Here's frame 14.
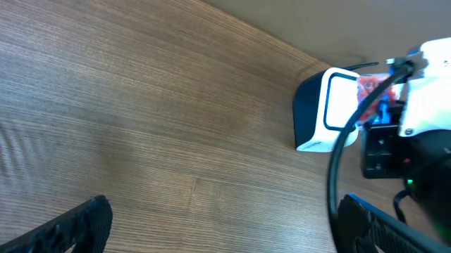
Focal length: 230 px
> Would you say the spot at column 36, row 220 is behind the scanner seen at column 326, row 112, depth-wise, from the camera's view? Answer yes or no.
no
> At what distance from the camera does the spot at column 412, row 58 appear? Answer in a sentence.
From the viewpoint of this photo, the spot at column 412, row 58 is 186 millimeters away.
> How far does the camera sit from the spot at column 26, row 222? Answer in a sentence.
From where the picture was taken, the spot at column 26, row 222 is about 228 millimeters away.
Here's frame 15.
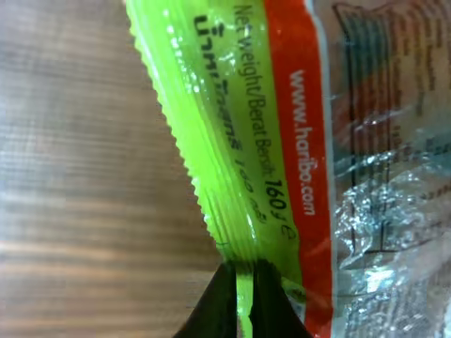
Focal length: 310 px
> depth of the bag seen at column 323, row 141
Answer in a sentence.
The camera sees the bag seen at column 323, row 141 at a depth of 68 millimeters.
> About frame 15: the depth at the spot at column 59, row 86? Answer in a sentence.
The estimated depth of the spot at column 59, row 86 from the camera is 68 millimeters.
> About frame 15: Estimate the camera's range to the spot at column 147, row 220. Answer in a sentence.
The distance from the camera to the spot at column 147, row 220 is 88 millimeters.
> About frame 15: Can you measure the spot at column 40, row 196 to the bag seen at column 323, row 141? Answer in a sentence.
The distance of the spot at column 40, row 196 from the bag seen at column 323, row 141 is about 70 millimeters.
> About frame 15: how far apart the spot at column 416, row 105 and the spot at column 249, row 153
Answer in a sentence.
The 3D distance between the spot at column 416, row 105 and the spot at column 249, row 153 comes to 40 millimeters.
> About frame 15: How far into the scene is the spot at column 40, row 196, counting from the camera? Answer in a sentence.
Seen from the camera, the spot at column 40, row 196 lies at a depth of 79 millimeters.
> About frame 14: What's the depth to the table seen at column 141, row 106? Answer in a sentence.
The depth of the table seen at column 141, row 106 is 302 millimeters.
